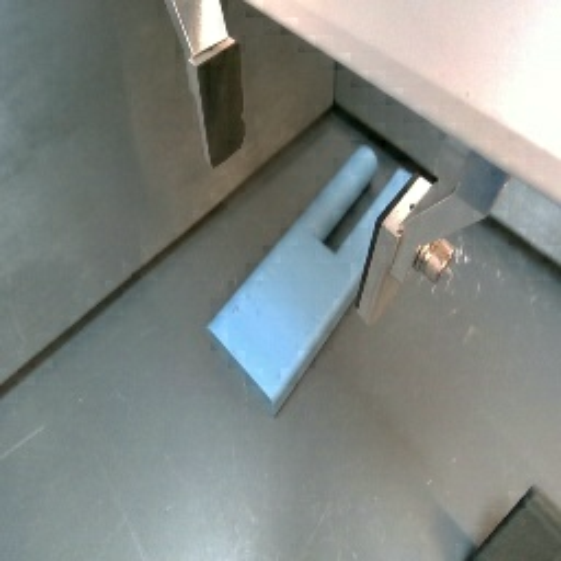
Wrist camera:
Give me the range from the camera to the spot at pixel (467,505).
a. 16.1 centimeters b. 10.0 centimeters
a
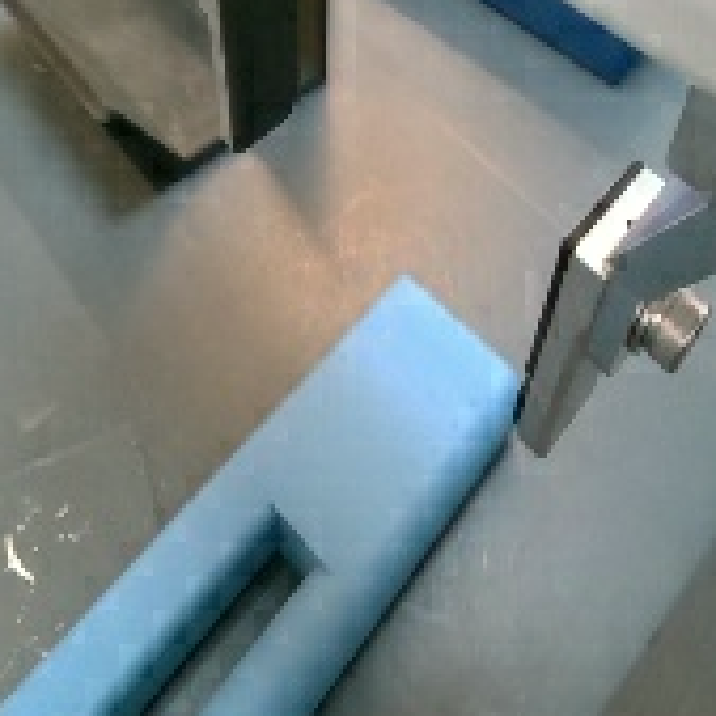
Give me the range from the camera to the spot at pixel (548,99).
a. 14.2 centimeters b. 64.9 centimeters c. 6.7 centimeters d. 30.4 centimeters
d
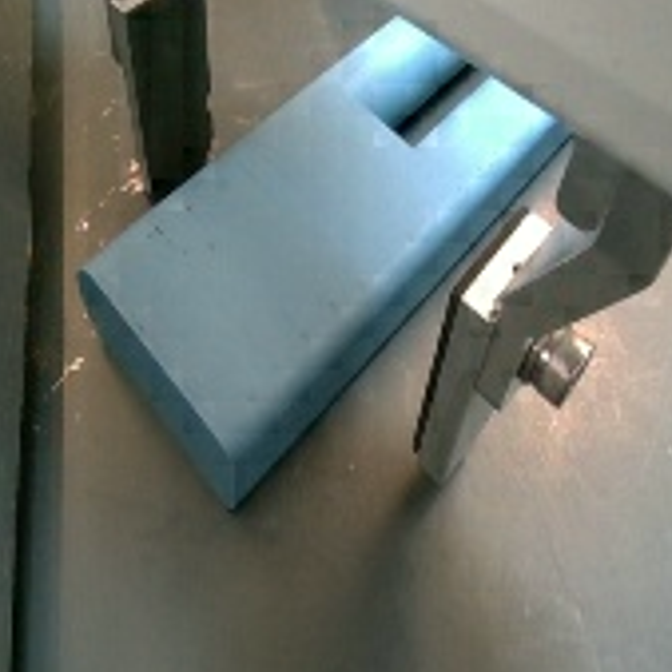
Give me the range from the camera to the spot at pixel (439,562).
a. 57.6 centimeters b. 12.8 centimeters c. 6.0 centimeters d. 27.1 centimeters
b
